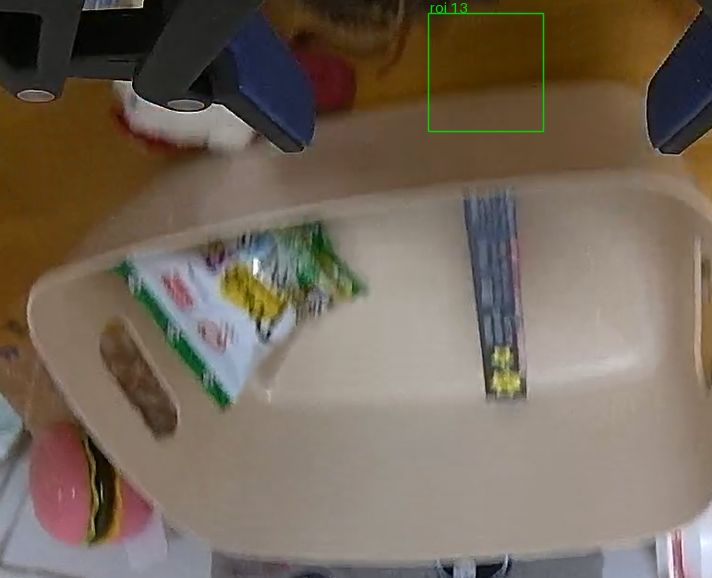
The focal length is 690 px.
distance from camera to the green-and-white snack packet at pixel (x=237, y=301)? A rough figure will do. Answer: 325mm
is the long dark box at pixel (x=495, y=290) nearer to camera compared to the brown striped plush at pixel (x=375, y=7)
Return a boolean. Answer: false
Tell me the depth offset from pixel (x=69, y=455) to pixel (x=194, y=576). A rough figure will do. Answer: 80mm
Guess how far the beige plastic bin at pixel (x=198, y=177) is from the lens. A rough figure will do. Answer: 297mm
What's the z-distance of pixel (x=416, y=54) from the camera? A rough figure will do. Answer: 300mm
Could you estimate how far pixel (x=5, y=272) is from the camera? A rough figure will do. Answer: 453mm
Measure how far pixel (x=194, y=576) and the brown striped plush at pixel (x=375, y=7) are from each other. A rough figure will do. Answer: 443mm
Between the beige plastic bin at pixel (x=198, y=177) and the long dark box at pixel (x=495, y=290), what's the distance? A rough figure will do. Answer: 153mm
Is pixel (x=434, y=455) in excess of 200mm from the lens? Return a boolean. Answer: true
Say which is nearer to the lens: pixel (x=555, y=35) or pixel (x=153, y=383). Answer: pixel (x=555, y=35)
